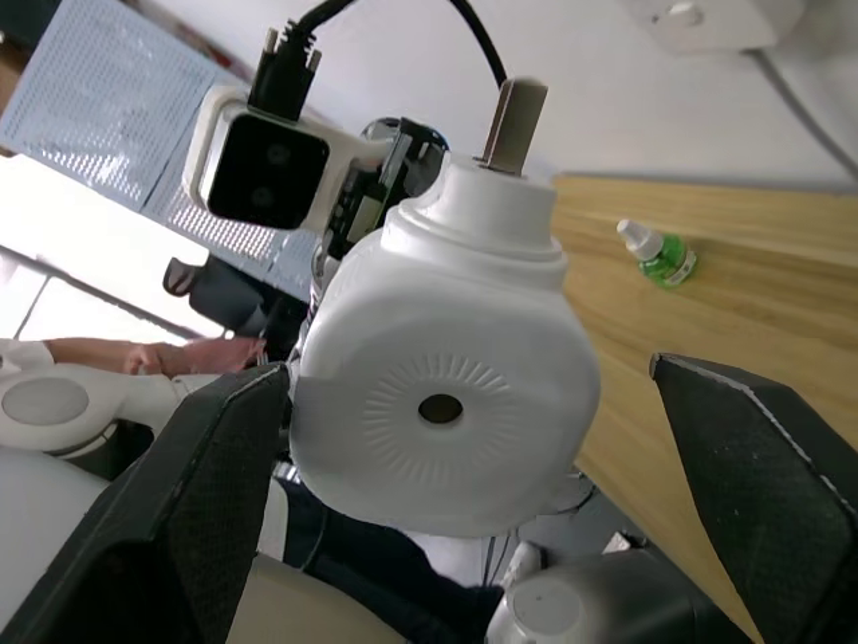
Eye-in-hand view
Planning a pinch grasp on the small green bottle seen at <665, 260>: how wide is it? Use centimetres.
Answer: 4.3 centimetres
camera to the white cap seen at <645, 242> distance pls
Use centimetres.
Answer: 50.0 centimetres
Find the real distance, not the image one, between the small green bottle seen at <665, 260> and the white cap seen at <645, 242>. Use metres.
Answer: 0.032 metres
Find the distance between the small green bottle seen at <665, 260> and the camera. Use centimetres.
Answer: 51.0 centimetres
